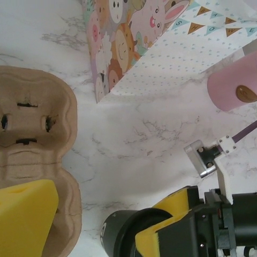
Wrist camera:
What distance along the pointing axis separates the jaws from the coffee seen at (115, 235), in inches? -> That'd be 3.1 inches.
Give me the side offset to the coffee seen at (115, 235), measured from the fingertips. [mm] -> Something like 54 millimetres to the left.
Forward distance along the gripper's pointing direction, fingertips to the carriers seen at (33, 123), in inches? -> Looks like 6.4 inches.
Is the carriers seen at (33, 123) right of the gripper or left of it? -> Left, judging by the image.
